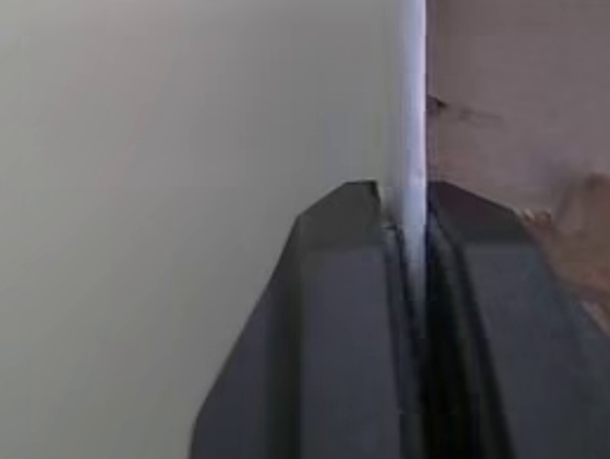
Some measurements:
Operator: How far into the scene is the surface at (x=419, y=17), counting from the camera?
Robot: 9 centimetres
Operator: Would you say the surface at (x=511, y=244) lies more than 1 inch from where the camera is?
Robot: Yes
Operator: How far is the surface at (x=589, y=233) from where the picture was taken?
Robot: 10 centimetres
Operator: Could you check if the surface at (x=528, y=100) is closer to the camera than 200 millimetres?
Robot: Yes
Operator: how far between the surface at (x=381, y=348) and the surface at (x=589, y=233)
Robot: 5 centimetres
